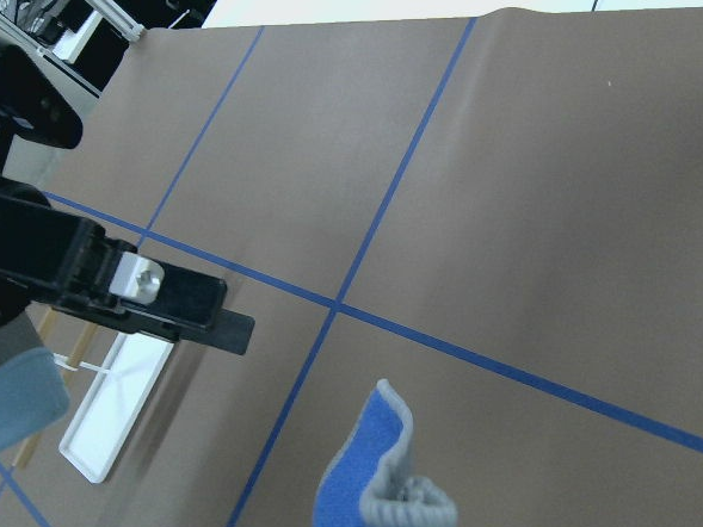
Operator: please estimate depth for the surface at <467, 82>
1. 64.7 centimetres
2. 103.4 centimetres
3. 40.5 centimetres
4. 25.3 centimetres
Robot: 1
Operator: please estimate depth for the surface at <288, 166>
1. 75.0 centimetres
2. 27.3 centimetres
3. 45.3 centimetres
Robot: 1
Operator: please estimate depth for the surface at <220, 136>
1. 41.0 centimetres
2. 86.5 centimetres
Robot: 2
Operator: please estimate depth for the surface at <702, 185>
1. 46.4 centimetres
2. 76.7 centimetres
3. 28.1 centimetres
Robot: 1
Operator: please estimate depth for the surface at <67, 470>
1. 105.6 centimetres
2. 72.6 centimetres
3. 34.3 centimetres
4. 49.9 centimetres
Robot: 2
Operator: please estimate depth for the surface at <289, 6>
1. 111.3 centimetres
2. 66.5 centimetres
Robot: 1
